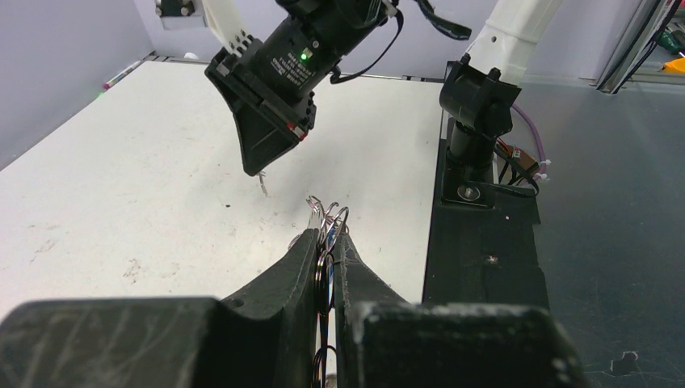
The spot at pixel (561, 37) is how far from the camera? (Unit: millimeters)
~645 millimeters

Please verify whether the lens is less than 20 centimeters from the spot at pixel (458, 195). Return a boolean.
false

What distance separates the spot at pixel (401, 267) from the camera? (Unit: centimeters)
~41.9 centimeters

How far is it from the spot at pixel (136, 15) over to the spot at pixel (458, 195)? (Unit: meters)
~0.872 meters

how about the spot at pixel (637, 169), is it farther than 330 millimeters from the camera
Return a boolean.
true

